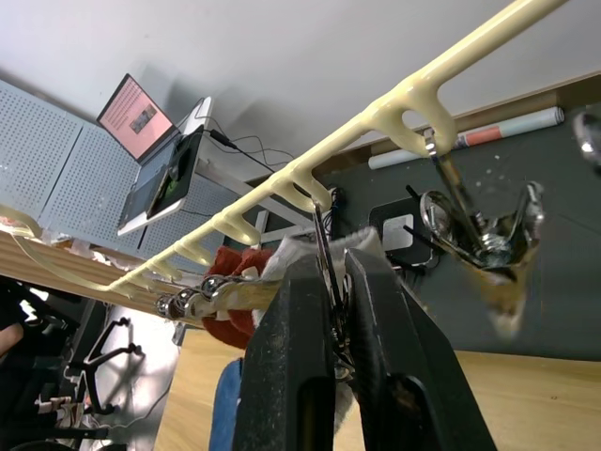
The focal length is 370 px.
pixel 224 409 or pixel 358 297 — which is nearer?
pixel 358 297

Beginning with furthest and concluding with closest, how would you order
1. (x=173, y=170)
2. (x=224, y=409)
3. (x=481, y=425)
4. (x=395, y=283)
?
(x=173, y=170)
(x=224, y=409)
(x=395, y=283)
(x=481, y=425)

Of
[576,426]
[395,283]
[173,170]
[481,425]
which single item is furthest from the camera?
[173,170]

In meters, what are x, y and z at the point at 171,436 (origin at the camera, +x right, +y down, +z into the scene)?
(-0.202, 0.330, 0.562)

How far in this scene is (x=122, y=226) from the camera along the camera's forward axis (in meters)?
1.369

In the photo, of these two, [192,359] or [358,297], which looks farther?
[192,359]

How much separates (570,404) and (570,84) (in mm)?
962

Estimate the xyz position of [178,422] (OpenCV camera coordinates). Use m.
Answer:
(-0.190, 0.308, 0.563)

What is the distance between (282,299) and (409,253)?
1019 millimetres

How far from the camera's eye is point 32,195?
4.757 feet

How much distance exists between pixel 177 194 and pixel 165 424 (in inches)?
24.61

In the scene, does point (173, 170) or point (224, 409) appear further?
point (173, 170)

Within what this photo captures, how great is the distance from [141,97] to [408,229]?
3.096 feet

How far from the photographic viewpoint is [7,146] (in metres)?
1.410

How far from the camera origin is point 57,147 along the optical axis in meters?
1.509

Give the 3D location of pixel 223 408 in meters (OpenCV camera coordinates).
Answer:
(-0.105, 0.246, 0.485)

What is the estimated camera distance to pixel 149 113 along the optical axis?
1214 millimetres

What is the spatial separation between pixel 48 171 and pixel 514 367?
1.739m

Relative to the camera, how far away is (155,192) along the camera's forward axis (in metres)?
1.138

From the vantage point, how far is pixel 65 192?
1.517m

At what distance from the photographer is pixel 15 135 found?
1425mm

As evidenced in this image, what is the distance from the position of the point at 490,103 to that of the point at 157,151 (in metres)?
1.100

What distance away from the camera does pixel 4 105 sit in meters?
1.407
